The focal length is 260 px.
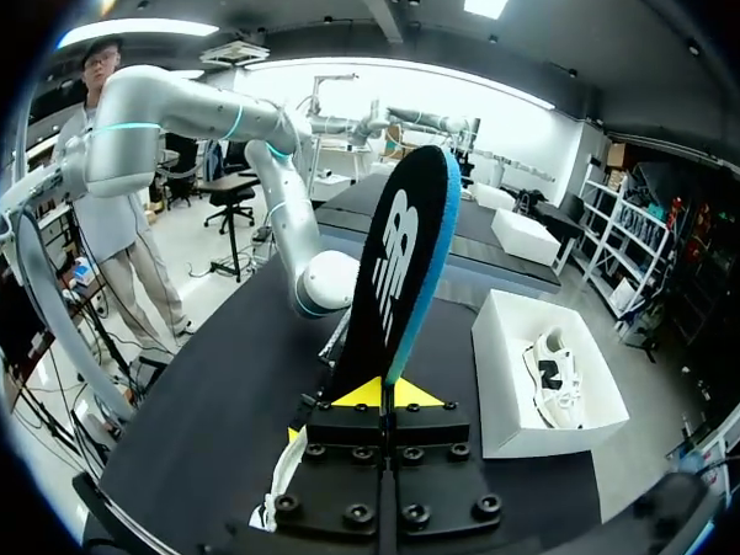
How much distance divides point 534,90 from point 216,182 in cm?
472.4

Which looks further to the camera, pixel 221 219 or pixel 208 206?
pixel 208 206

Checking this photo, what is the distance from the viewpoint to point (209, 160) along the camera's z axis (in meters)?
2.149

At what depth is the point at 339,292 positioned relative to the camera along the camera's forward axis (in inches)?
16.67

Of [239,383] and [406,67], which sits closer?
[239,383]

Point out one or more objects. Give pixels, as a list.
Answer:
- insole (402, 262)

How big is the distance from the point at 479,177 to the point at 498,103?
1.460m

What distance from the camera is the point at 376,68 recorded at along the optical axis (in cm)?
339.4

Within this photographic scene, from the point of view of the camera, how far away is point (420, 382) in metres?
0.510

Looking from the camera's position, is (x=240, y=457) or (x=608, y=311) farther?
(x=608, y=311)

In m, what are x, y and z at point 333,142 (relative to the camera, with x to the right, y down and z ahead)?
(-0.693, -2.414, 4.146)

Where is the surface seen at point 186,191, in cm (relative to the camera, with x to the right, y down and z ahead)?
(-306.2, -142.5, 332.1)

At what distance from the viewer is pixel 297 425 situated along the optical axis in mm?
362

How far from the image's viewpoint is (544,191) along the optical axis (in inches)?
141.45

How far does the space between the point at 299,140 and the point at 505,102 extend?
440.9 cm

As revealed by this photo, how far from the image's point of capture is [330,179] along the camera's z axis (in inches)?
98.07

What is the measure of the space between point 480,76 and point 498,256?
3849 mm

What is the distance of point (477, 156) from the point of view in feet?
11.087
